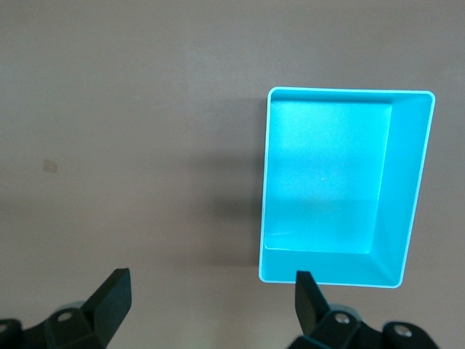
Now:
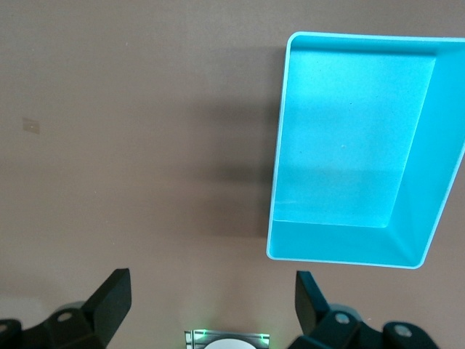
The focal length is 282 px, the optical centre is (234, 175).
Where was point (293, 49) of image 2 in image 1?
[273, 100]
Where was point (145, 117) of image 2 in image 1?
[151, 157]
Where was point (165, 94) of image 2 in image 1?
[168, 137]
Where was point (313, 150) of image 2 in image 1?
[297, 183]
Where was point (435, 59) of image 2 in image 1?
[391, 106]
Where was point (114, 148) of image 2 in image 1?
[122, 185]
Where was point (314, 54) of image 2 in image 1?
[293, 103]
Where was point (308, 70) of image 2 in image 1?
[288, 116]
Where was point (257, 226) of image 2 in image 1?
[250, 255]
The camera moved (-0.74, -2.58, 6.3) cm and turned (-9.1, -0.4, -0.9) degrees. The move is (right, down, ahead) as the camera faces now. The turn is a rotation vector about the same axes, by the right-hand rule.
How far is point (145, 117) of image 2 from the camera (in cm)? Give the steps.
In image 1: (151, 157)
Lens distortion: small
With the camera's turn undone = (151, 157) rotated by (9.1, 0.4, 0.9) degrees = (152, 110)
Parallax in x = 152 − 145 = 7 px, too small to triangulate
Depth ≈ 47.1 cm
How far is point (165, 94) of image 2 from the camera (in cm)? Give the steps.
In image 1: (168, 137)
Lens distortion: small
With the camera's turn undone = (168, 137) rotated by (9.1, 0.4, 0.9) degrees = (169, 89)
Parallax in y = 89 − 94 = -5 px, too small to triangulate
Depth ≈ 45.5 cm
